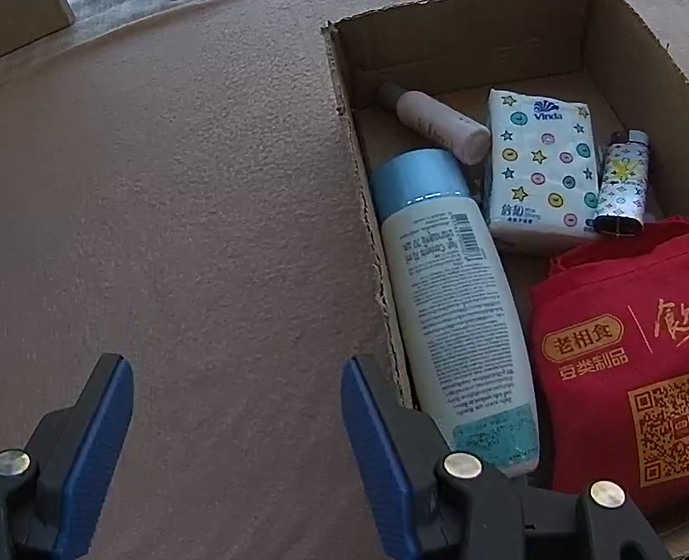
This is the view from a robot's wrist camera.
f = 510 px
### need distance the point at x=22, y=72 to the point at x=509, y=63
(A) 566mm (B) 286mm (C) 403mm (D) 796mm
(C)

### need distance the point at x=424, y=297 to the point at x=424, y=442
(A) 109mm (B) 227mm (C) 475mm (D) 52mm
(A)

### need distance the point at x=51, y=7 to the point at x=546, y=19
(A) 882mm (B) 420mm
(B)

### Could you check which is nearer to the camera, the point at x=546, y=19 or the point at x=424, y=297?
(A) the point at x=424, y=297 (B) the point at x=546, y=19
(A)

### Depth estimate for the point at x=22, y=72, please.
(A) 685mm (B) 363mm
(B)

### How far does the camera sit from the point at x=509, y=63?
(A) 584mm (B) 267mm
(B)

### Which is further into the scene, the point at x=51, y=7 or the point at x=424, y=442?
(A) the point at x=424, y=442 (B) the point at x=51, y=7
(B)

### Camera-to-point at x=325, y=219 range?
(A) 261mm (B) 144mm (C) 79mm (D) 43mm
(A)

